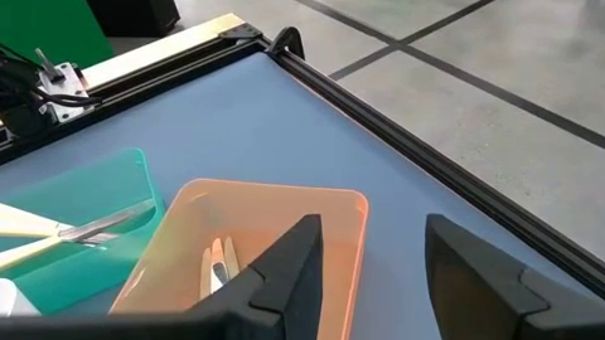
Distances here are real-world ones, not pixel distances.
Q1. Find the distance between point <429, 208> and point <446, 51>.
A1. 1958 millimeters.

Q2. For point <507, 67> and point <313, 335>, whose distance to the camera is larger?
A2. Point <507, 67>.

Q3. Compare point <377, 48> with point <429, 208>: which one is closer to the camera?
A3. Point <429, 208>.

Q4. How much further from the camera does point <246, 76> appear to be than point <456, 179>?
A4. 231 millimeters.

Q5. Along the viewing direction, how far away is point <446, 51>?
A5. 2149 millimeters.

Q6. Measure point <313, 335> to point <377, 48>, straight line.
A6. 2335 millimeters.

